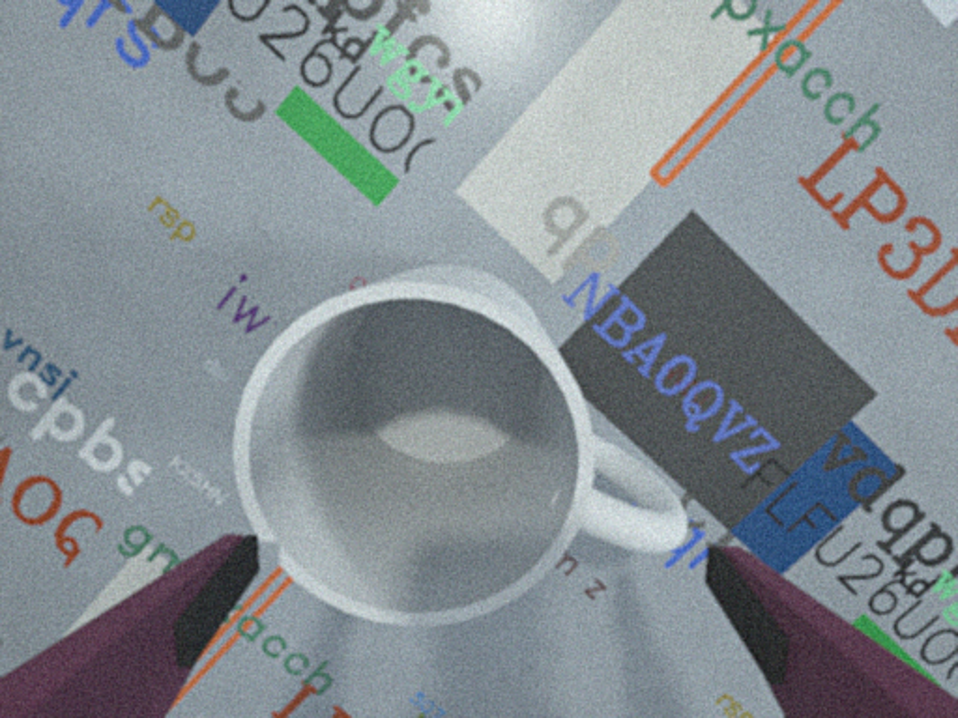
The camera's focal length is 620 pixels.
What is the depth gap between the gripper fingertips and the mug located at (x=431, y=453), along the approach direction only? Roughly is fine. About 0.10 metres.
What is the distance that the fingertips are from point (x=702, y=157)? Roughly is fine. About 0.15 metres.
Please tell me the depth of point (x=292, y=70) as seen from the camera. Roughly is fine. About 0.19 metres.
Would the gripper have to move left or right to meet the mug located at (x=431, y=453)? Left.
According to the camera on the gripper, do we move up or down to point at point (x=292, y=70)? Up.
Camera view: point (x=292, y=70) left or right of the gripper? Left.
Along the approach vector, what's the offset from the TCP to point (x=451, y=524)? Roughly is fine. About 0.05 metres.
